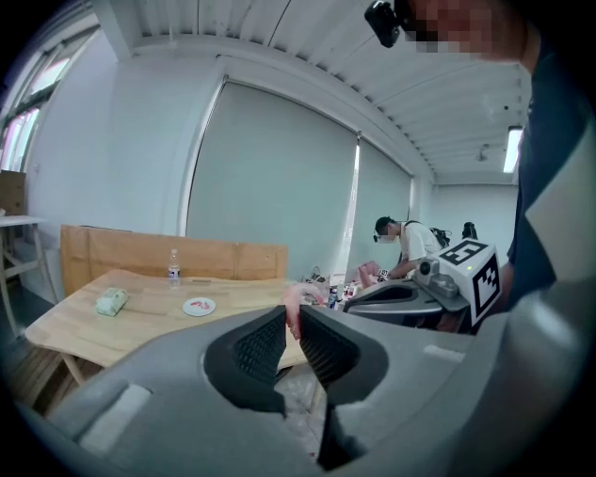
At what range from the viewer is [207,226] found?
40.56 inches

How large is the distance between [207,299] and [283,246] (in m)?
0.667

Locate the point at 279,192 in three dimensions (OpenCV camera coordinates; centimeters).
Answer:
(-17.6, -43.3, 128.6)

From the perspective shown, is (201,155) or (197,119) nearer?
(197,119)

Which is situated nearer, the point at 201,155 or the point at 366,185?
the point at 201,155

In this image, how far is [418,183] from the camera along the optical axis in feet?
7.749

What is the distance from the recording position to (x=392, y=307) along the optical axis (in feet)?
0.412

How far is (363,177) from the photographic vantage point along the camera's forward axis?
1.763 meters

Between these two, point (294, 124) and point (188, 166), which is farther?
point (294, 124)

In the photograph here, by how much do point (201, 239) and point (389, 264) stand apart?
2.831 meters

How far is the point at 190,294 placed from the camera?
2.005 feet

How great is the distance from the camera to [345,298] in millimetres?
1564

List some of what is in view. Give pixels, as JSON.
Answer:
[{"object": "shrimp", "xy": [295, 302]}]

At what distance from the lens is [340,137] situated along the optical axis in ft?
4.991

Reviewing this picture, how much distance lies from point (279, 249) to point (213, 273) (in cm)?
51.5

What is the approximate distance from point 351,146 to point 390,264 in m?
2.135

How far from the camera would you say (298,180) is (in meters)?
1.357

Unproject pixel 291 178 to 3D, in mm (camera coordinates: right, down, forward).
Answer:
(-64, -588, 1318)
